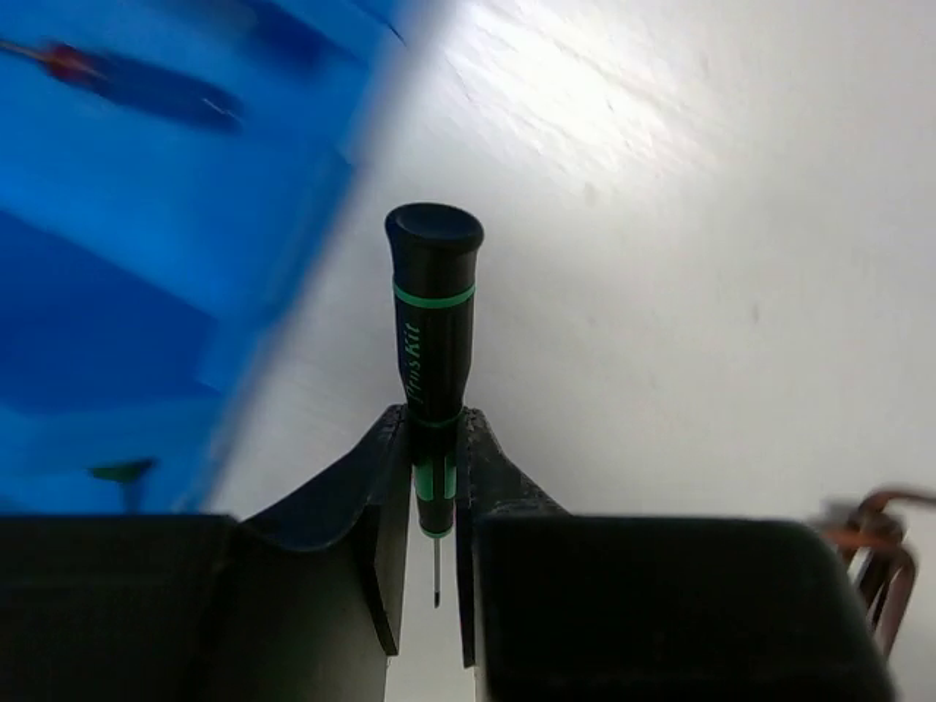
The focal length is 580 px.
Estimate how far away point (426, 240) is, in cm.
10.1
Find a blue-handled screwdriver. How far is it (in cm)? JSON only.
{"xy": [127, 81], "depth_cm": 22.5}
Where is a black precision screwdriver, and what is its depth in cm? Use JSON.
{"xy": [436, 240], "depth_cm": 10.1}
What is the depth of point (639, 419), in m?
0.26
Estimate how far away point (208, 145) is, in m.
0.23
